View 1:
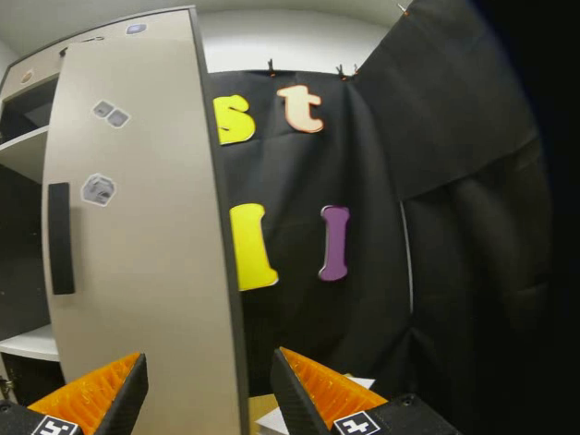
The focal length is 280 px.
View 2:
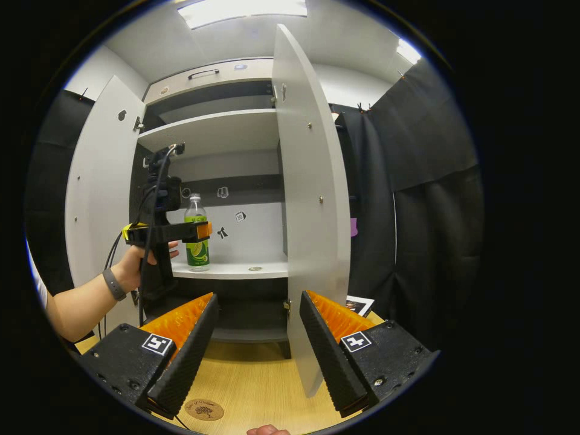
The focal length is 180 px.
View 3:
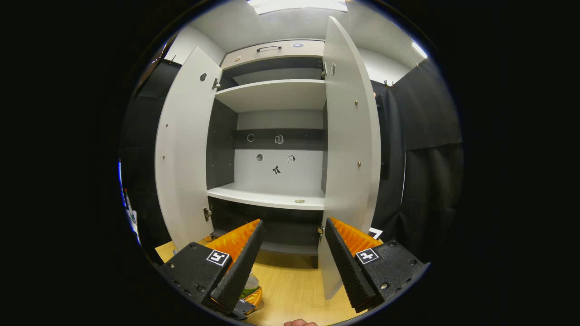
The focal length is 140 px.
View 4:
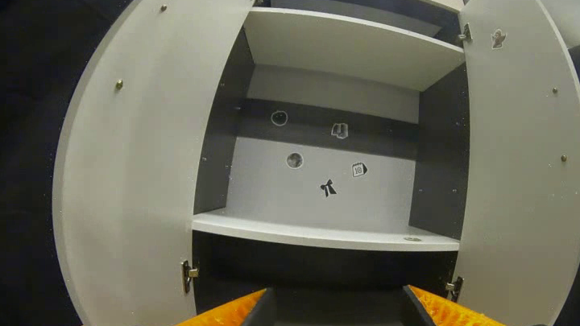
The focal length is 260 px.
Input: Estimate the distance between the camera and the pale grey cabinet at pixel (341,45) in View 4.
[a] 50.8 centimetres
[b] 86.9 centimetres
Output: [a]
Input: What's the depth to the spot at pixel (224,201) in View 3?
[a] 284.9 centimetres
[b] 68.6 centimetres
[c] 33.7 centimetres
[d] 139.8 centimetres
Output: [b]
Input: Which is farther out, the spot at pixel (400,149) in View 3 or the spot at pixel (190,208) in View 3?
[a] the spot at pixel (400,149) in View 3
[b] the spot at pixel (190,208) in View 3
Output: [a]
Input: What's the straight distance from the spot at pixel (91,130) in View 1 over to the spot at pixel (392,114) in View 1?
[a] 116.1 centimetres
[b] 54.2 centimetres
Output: [a]
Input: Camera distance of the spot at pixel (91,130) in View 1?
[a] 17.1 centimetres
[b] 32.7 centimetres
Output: [b]
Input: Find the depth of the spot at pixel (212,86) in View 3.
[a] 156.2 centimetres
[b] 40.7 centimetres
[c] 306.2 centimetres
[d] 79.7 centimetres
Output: [b]
